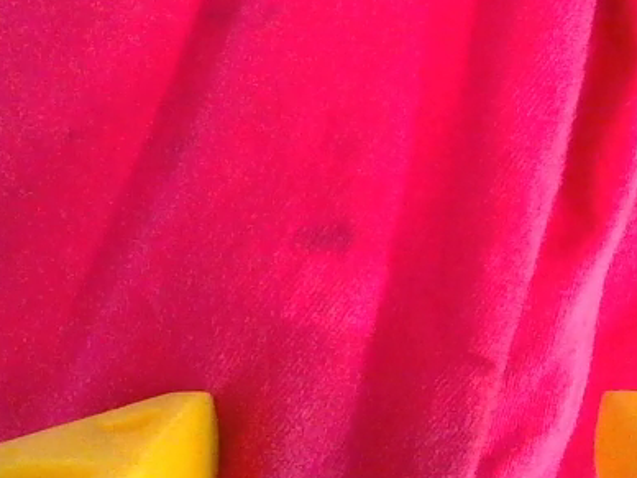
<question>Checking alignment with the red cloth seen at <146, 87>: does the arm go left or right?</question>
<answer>left</answer>
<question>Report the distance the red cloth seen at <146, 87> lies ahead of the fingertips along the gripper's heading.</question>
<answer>around 4.6 cm</answer>
